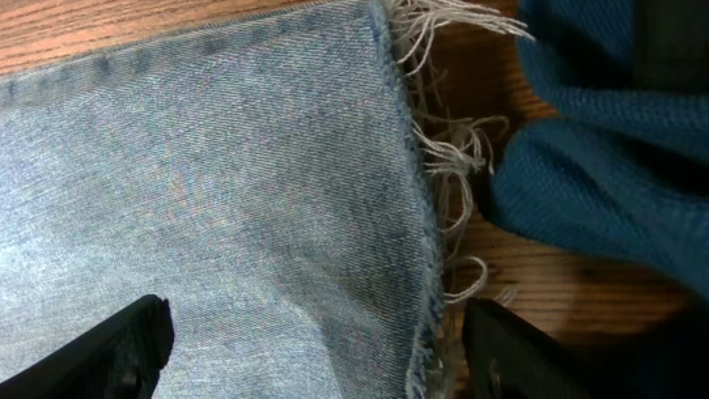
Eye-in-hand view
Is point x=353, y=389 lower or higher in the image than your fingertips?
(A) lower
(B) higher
(A)
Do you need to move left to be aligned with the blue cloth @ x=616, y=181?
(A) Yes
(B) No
(B)
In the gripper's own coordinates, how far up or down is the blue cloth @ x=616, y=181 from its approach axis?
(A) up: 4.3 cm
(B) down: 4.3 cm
(A)
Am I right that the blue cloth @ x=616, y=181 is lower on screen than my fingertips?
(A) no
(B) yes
(A)
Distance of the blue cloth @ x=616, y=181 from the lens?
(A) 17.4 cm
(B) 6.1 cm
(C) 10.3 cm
(B)
